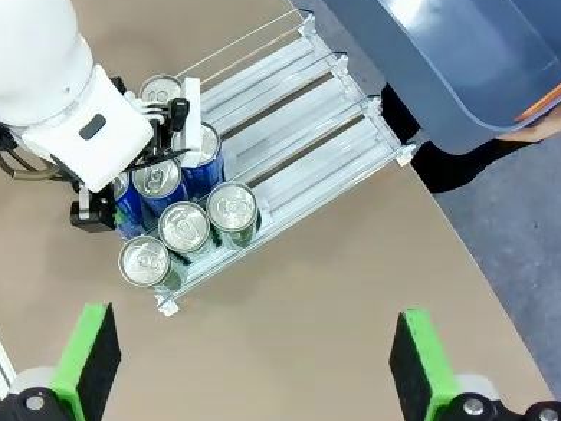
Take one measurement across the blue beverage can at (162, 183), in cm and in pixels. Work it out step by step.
Physical size ≈ 4.6 cm
Opposite edges: (142, 195), (180, 173)
Apparent size = sqrt((180 - 142)^2 + (195 - 173)^2) = 44 px
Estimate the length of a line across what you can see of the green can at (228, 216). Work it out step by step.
Physical size ≈ 4.9 cm
Opposite edges: (210, 220), (258, 210)
Apparent size = sqrt((258 - 210)^2 + (220 - 210)^2) = 49 px
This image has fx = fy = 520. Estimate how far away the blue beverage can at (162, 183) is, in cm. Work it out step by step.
Depth = focal length * physical size / apparent size = 520 * 4.6 / 44 = 54.4 cm
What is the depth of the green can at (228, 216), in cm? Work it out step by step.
Depth = focal length * physical size / apparent size = 520 * 4.9 / 49 = 52.0 cm
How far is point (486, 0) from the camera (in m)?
0.49
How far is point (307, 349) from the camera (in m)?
0.61
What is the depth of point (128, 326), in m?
0.63
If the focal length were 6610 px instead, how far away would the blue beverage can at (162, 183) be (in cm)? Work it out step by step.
Depth = focal length * physical size / apparent size = 6610 * 4.6 / 44 = 691.0 cm
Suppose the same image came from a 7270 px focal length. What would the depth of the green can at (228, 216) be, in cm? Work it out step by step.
Depth = focal length * physical size / apparent size = 7270 * 4.9 / 49 = 727.0 cm
